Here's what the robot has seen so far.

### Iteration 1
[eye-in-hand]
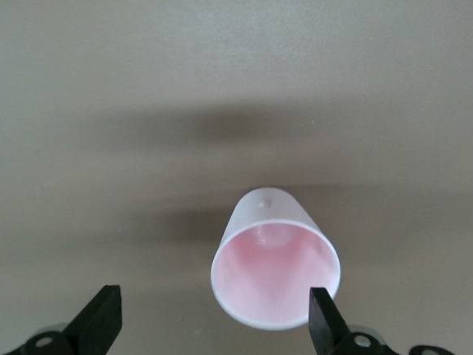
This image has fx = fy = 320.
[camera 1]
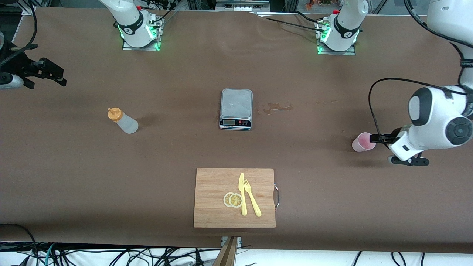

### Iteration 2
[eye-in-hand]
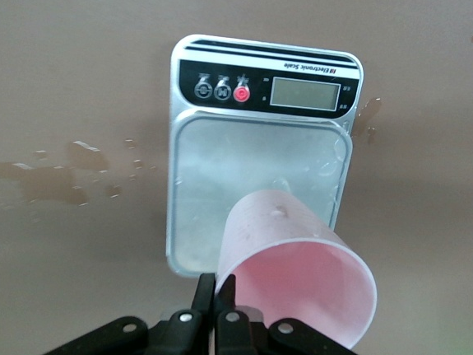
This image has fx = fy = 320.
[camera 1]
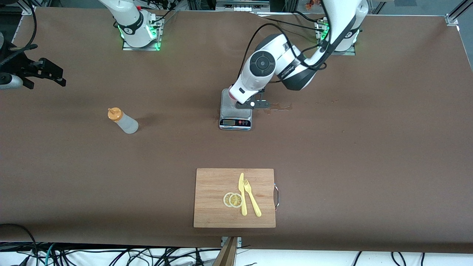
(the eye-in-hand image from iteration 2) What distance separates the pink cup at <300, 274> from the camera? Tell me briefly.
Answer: 21.0 centimeters from the camera.
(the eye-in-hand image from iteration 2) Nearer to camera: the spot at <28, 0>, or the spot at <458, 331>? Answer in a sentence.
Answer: That's the spot at <28, 0>.
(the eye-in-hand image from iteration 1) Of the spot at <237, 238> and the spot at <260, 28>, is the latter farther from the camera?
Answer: No.
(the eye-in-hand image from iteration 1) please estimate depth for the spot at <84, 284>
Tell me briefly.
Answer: Somewhere near 29.4 centimeters.
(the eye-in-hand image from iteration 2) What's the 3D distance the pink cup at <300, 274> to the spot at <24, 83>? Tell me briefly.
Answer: 25.1 centimeters
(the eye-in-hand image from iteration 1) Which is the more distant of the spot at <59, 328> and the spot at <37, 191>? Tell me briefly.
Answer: Looks like the spot at <59, 328>.
